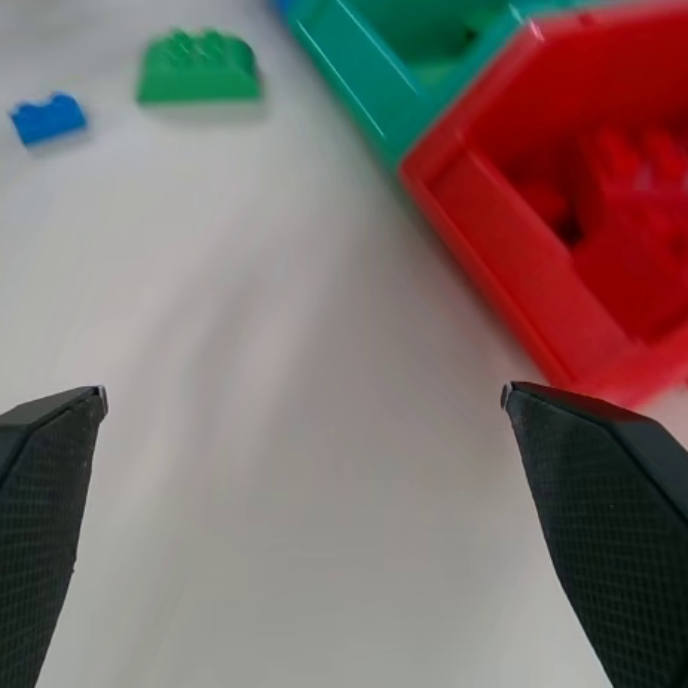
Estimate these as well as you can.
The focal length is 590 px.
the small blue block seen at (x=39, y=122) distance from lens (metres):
0.275
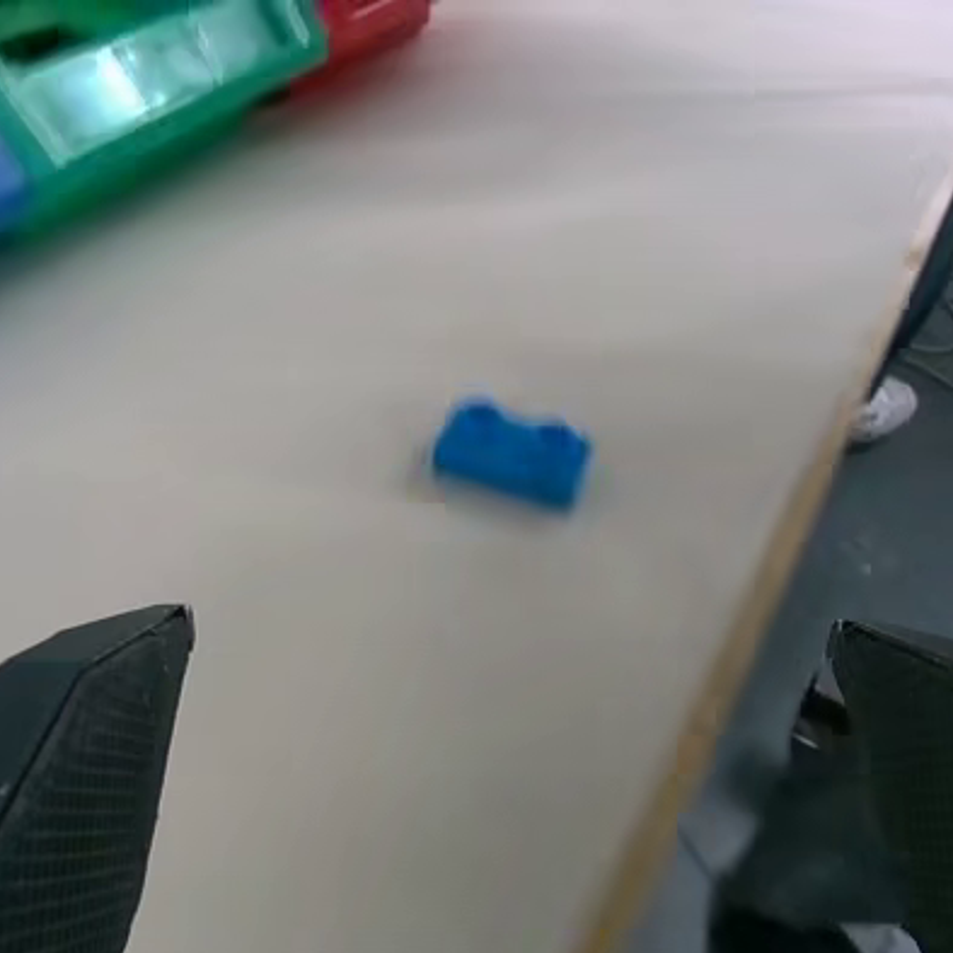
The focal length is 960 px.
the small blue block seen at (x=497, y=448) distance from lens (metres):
0.203
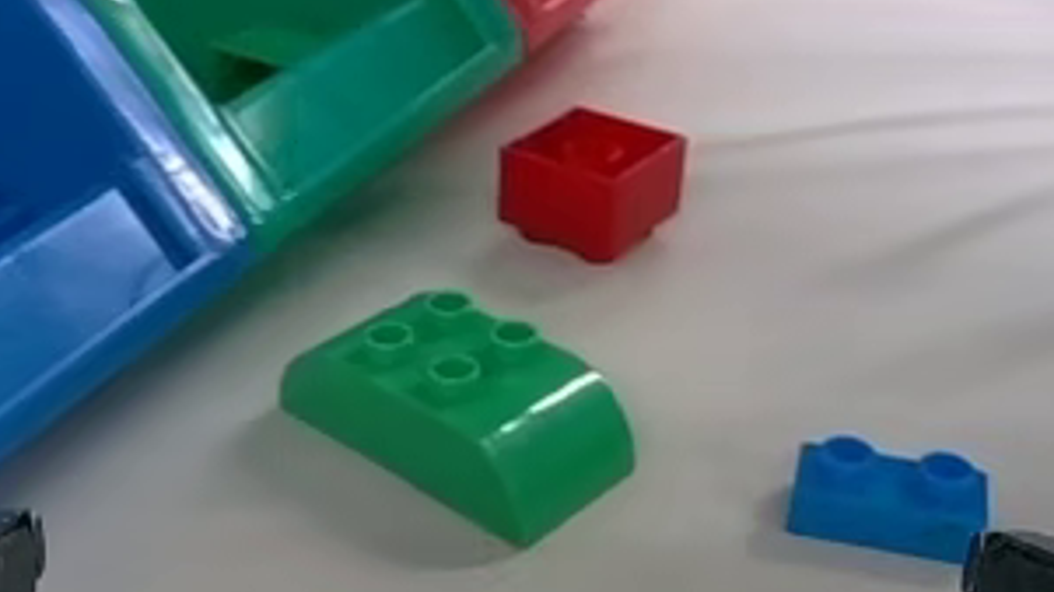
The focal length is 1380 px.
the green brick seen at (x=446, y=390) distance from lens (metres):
0.240
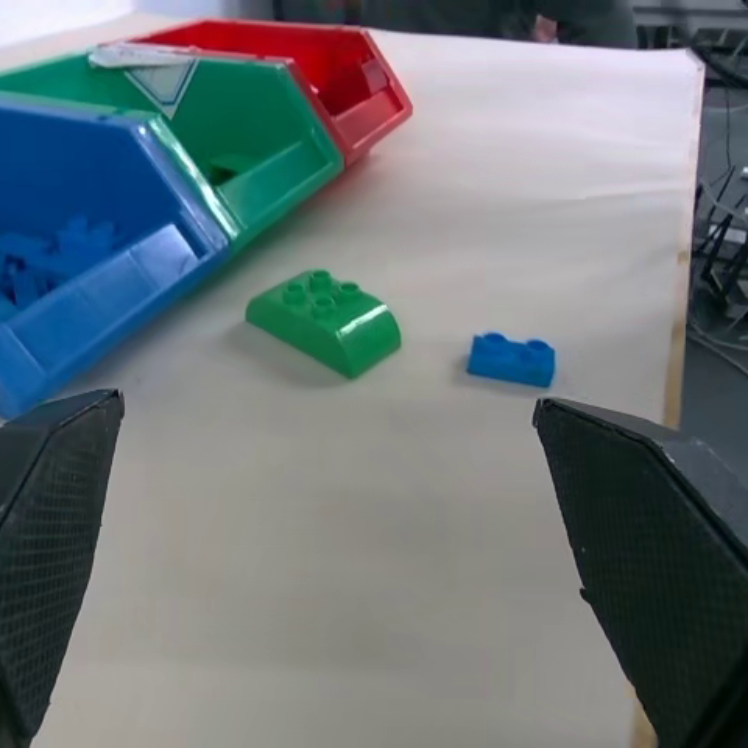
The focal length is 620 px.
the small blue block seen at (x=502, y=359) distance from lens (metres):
0.235
